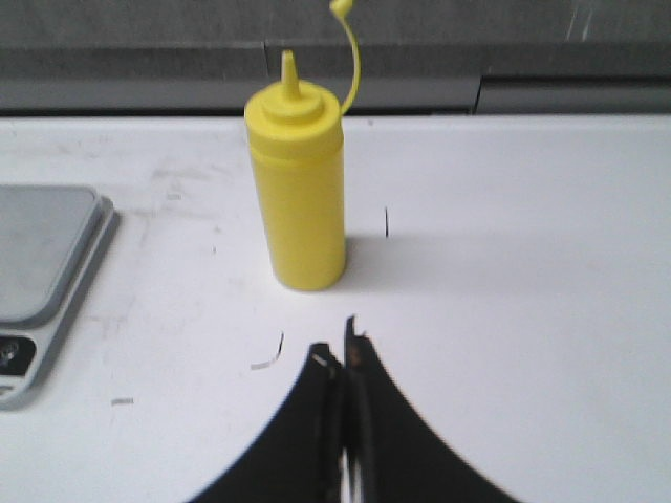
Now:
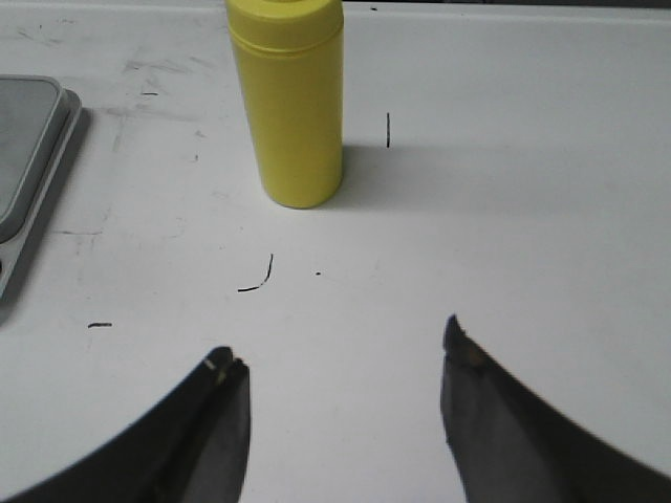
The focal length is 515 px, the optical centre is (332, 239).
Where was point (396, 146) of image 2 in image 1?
[395, 235]
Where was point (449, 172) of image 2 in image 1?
[441, 257]
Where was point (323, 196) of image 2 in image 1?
[329, 281]
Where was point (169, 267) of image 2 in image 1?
[187, 348]
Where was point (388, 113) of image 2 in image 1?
[386, 208]
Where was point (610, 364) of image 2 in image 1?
[602, 429]
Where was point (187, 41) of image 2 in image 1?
[207, 153]
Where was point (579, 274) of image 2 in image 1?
[566, 346]
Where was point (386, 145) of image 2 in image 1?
[385, 235]
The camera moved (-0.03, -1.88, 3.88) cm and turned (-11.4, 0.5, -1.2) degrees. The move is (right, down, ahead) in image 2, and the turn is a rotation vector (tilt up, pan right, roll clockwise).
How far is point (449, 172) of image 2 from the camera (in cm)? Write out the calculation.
Same point in image 1: (441, 257)
Lens distortion: small
Without the rotation = (441, 257) rotated by (11.4, -0.5, 1.2) degrees = (438, 156)
Parallax in y = 156 - 172 = -16 px
Pixels from centre = 156 - 239 = -83 px
Depth = (focal length * move down - pixels from centre * move ahead) / parallax = (515 * (-1.88) - (-83) * 3.88) / (-16) = (-968.2 - (-322.04)) / (-16) = -646.16 / (-16) = 40.4 cm
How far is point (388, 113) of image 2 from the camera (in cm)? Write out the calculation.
Same point in image 1: (386, 208)
Lens distortion: small
Without the rotation = (386, 208) rotated by (11.4, -0.5, 1.2) degrees = (385, 104)
Parallax in y = 104 - 113 = -9 px, too small to triangulate
Depth ≈ 43.4 cm
